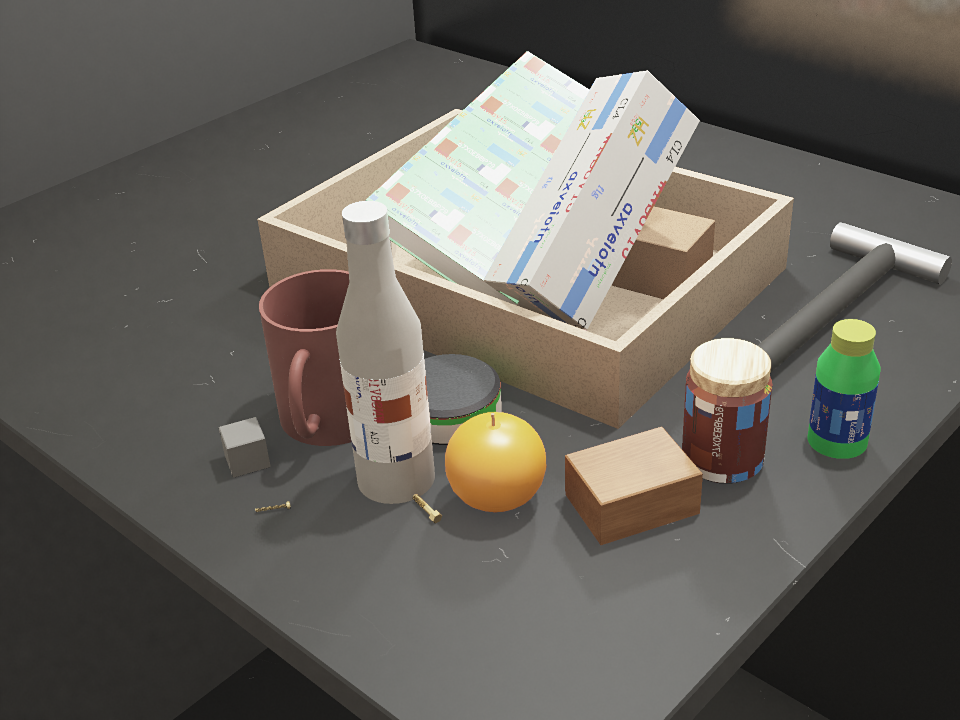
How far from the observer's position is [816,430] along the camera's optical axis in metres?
0.916

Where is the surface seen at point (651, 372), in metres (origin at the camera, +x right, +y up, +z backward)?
(0.140, -0.010, -0.975)

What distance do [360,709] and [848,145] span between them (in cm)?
88.2

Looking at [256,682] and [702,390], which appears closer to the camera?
[702,390]

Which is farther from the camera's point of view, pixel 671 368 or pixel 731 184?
pixel 731 184

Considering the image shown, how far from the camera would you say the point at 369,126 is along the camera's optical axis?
1.472m

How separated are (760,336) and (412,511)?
36.6 cm

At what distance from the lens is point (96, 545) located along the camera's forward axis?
5.322ft

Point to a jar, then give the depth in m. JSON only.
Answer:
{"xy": [727, 409], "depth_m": 0.852}

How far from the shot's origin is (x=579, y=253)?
96.9 centimetres

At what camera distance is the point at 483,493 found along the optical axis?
0.850 metres

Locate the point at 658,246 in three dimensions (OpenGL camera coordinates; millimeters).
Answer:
(161, 102, -1080)

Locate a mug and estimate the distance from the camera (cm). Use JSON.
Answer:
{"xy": [307, 355], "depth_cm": 90.3}

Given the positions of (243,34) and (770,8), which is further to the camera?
(243,34)

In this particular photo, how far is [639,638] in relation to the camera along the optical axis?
0.779 metres

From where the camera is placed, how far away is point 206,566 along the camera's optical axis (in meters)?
0.854

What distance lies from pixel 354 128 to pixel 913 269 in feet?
2.269

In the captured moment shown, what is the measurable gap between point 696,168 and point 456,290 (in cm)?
44.9

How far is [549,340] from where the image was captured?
3.145 feet
